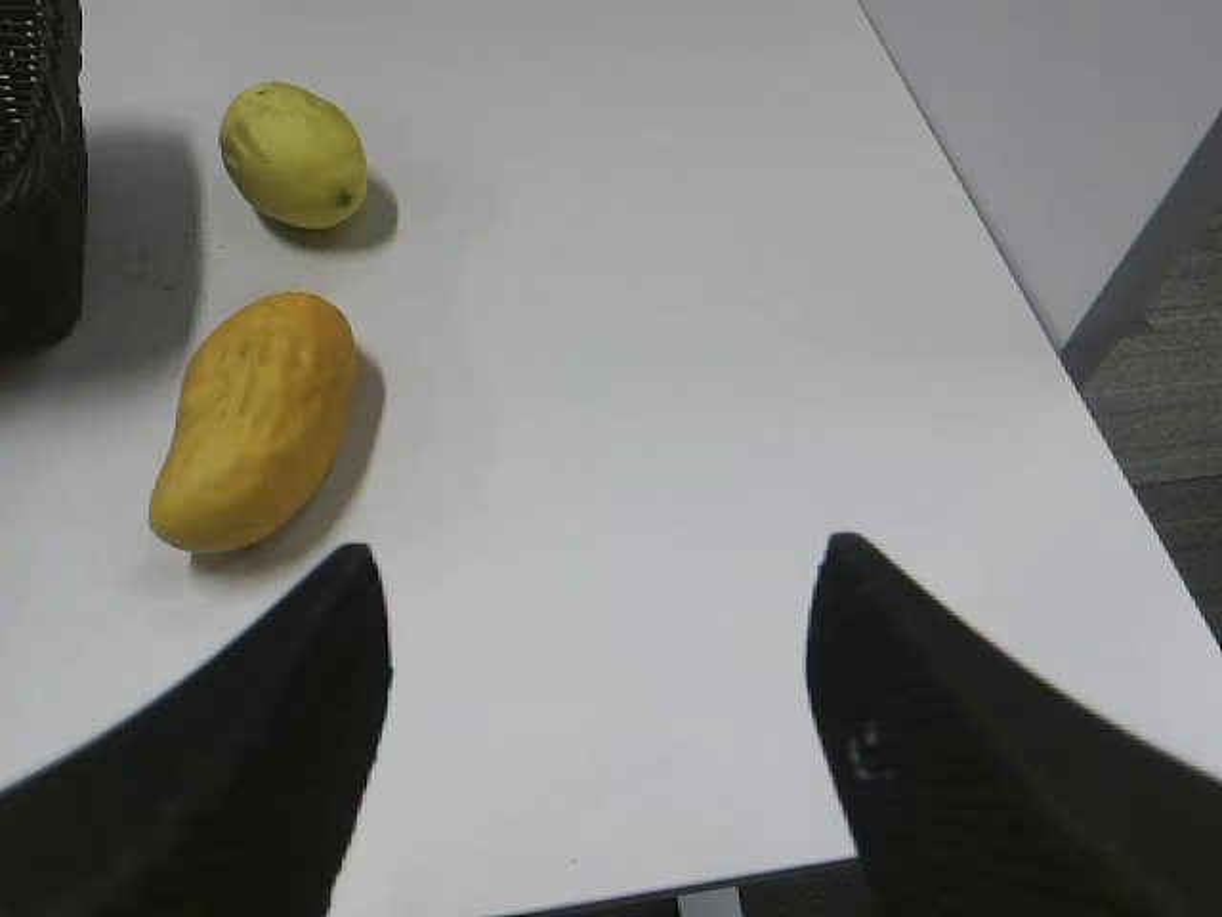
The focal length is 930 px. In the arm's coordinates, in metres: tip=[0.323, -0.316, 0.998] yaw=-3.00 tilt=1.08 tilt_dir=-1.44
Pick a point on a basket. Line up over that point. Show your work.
Basket: at (44, 180)
Going straight down, the gripper lands: below the picture
Gap right in the picture ≈ -0.212 m
Gap up in the picture ≈ 0.251 m
Picture right, in the arm's axes = (cos(yaw), sin(yaw)) = (cos(-3.00), sin(-3.00)) = (-0.990, -0.141)
Picture up, in the arm's axes = (-sin(yaw), cos(yaw)) = (0.141, -0.990)
Move = gap right × picture right + gap up × picture up = -0.212 × (-0.990, -0.141) + 0.251 × (0.141, -0.990) = (0.245, -0.219) m
Target = tip + move = (0.323, -0.316) + (0.245, -0.219) = (0.568, -0.535) m
Distance to move = √(0.245² + (-0.219)²) = 0.329 m
Lined up to begin with (within 0.02 m)? 0.329 ≥ 0.02, so no
